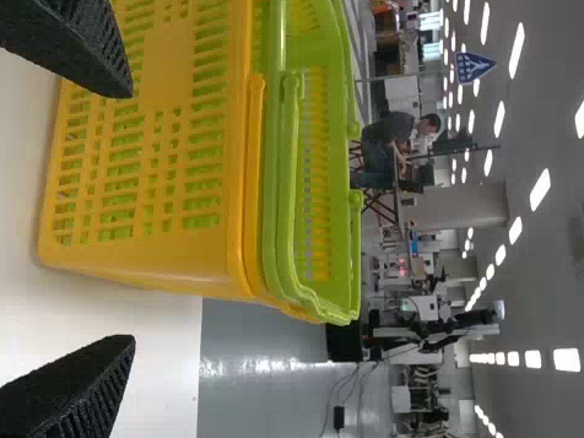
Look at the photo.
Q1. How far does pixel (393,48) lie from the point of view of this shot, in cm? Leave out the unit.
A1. 803.7

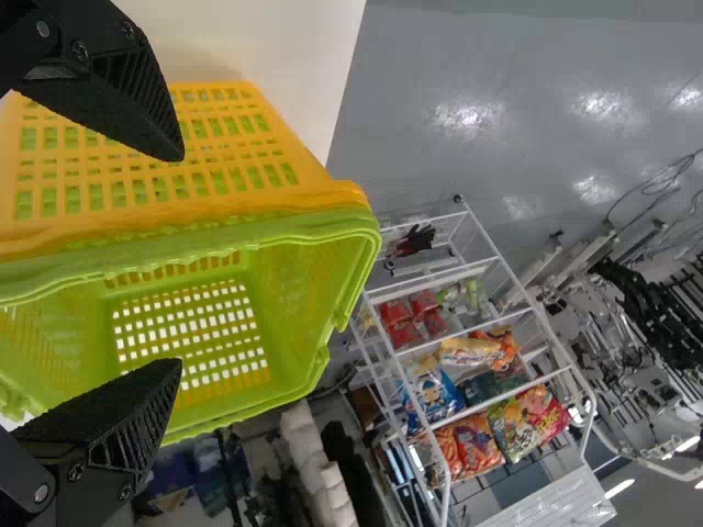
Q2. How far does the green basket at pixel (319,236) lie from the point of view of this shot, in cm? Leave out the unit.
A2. 26.0

